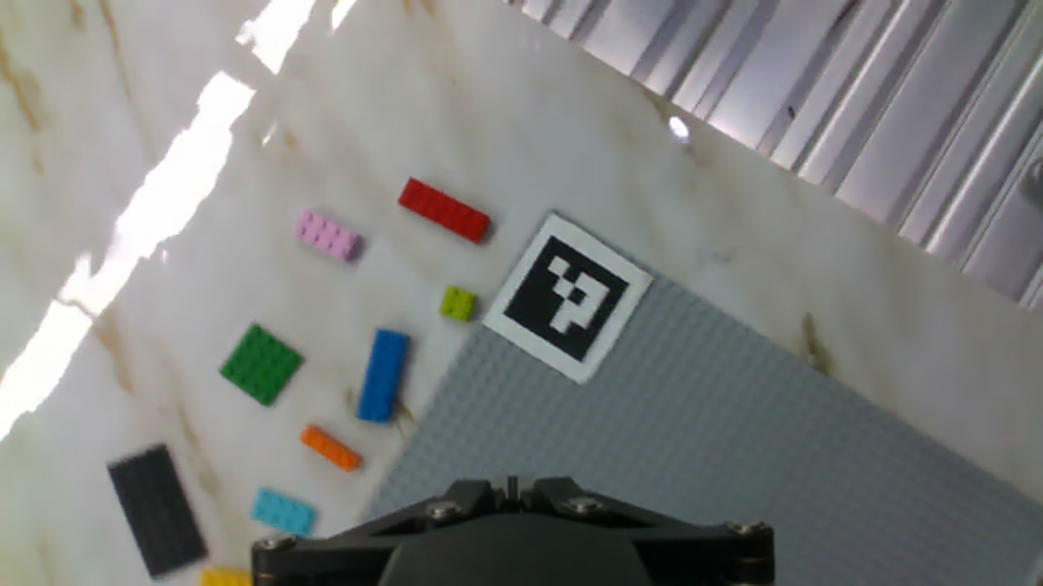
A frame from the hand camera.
(1) To lose sight of the grey baseplate as quickly as possible by panning, which way should the camera go, left or right?
Solution: left
(2) Sweeping sideways from the photo's centre, which direction gets you to the edge without ever passing the pink brick at (320, 233), right or left?
Solution: right
(3) If the camera panned right, would the grey baseplate's distance from the centre of the view grow?
Solution: no
(4) Which is nearer to bumping into the bottom border of the picture: the pink brick at (320, 233) or the blue brick at (388, 344)?
Solution: the blue brick
